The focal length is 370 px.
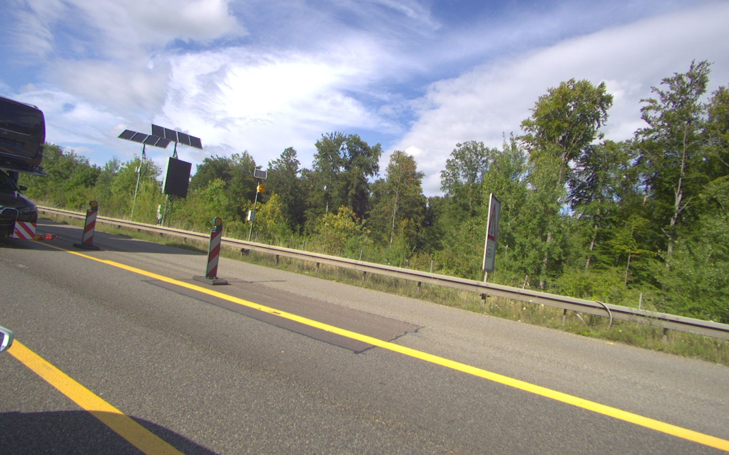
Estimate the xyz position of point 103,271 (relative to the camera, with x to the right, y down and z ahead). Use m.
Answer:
(-5.87, 0.73, 8.36)

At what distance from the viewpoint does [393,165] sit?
67.0m

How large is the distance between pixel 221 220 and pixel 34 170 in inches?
1008

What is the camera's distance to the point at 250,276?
10.6 metres

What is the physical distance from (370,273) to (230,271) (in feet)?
15.0

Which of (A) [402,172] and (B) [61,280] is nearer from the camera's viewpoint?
(B) [61,280]

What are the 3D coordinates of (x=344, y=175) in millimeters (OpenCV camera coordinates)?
(-4240, -11565, 71986)

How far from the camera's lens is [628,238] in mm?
46576

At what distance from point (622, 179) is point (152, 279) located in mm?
52837

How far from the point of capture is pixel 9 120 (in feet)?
31.7

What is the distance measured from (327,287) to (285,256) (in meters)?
4.15

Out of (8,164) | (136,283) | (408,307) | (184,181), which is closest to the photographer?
(136,283)

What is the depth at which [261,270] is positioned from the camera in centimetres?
1212

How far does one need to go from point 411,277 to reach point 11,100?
457 inches

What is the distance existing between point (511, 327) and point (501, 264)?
10822 millimetres

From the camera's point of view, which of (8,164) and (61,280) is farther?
(8,164)

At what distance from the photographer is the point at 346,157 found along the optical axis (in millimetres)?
74521

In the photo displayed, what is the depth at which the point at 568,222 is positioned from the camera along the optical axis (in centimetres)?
2119

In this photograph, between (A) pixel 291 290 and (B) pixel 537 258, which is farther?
(B) pixel 537 258

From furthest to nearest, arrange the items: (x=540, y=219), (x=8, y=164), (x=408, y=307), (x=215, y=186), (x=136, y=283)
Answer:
(x=215, y=186) > (x=540, y=219) > (x=8, y=164) > (x=408, y=307) > (x=136, y=283)

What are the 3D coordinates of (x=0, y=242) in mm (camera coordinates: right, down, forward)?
(-10521, 139, 10782)

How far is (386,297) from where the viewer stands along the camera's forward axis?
10131 mm

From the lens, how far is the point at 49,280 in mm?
6797
